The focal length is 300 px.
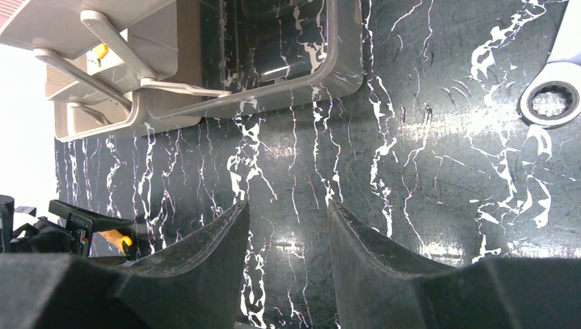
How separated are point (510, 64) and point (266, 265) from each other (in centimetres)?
31.2

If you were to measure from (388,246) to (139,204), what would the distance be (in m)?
0.51

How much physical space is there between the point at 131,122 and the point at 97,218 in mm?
222

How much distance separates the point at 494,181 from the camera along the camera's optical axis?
0.774 ft

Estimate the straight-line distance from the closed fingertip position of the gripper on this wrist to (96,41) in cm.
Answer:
16.3

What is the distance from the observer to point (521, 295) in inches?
1.23

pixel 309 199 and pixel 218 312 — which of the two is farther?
pixel 309 199

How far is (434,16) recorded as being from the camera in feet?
0.85

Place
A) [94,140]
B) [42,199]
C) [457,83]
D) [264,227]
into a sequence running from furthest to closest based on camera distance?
1. [42,199]
2. [94,140]
3. [264,227]
4. [457,83]

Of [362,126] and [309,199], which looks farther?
[309,199]

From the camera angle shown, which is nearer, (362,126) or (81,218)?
(362,126)

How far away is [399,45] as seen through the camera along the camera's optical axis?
27.6cm

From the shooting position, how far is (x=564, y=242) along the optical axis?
0.699ft

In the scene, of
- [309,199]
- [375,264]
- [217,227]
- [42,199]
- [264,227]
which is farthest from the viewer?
[42,199]

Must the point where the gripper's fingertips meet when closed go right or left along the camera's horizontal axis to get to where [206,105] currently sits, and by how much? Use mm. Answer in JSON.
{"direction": "left", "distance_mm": 67}

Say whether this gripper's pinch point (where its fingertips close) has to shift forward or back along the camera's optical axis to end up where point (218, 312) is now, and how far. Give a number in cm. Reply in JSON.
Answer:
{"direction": "back", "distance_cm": 6.1}

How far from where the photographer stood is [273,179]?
35.5cm

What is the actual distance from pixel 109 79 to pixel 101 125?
0.14 m

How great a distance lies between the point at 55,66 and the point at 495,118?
1.097 feet

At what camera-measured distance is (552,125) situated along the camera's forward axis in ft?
0.69

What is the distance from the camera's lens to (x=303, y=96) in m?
0.28

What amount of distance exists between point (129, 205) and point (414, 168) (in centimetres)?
47.6

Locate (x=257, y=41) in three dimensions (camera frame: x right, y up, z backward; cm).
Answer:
(-4.1, 15.6, -36.8)

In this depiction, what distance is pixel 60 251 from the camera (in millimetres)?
432

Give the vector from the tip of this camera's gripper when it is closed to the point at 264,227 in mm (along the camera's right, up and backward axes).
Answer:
(-25, -56, -212)

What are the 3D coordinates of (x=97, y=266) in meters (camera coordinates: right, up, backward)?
(-0.026, -0.013, -0.039)

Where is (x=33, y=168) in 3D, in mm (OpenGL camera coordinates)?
(-601, -3, -685)
